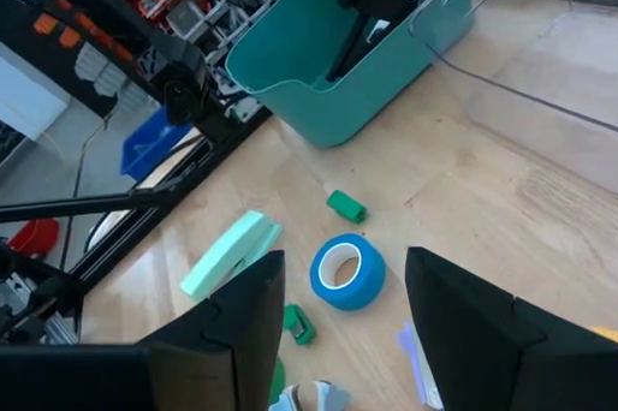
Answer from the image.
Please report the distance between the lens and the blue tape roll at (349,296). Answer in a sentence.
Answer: The blue tape roll at (349,296) sits 314 millimetres from the camera.
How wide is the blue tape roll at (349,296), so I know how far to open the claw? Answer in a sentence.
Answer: From the image, the width of the blue tape roll at (349,296) is estimated at 64 millimetres.
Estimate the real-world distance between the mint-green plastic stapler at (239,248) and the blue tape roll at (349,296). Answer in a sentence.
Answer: The distance separating the mint-green plastic stapler at (239,248) and the blue tape roll at (349,296) is roughly 145 millimetres.
